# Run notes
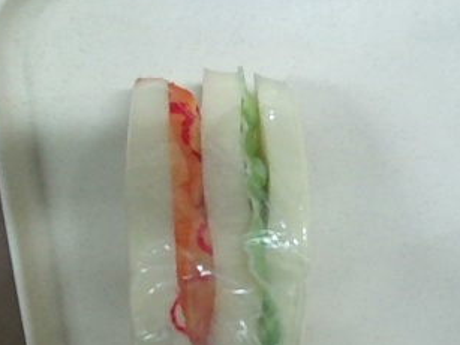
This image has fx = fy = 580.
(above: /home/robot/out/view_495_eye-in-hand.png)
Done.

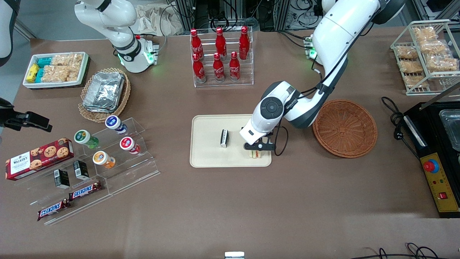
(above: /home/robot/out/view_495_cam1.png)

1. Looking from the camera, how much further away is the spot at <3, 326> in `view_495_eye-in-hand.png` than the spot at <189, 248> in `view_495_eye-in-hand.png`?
10 cm.
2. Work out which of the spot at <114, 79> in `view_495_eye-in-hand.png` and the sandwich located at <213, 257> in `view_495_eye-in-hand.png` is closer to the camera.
The sandwich located at <213, 257> in `view_495_eye-in-hand.png`.
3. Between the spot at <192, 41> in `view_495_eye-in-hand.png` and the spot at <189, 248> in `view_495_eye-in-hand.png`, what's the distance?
10 cm.
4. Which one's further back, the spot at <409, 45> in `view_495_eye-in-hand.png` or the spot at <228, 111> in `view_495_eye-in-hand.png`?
The spot at <409, 45> in `view_495_eye-in-hand.png`.
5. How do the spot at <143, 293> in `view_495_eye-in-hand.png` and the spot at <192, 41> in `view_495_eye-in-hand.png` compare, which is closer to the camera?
The spot at <143, 293> in `view_495_eye-in-hand.png`.
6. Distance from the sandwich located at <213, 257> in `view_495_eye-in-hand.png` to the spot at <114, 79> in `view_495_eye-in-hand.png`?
10 cm.
